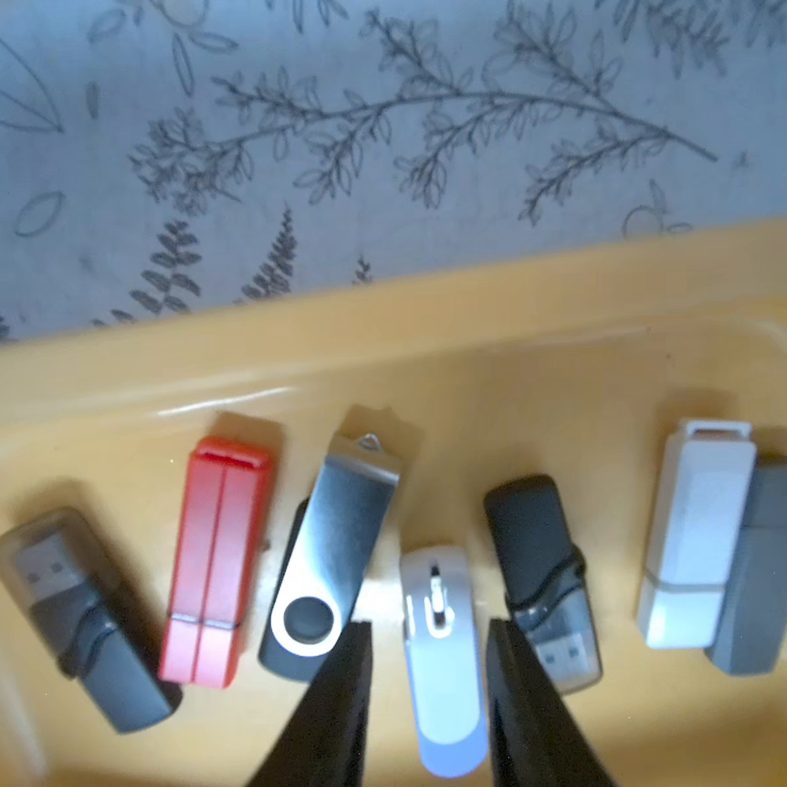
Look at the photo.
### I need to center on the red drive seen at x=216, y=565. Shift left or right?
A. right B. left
B.

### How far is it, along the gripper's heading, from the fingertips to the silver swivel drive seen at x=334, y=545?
1.0 centimeters

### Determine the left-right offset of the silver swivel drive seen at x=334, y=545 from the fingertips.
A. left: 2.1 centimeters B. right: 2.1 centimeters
A.

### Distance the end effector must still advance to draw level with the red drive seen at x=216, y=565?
1.0 centimeters

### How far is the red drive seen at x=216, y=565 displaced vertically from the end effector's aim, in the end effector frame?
up: 1.1 centimeters

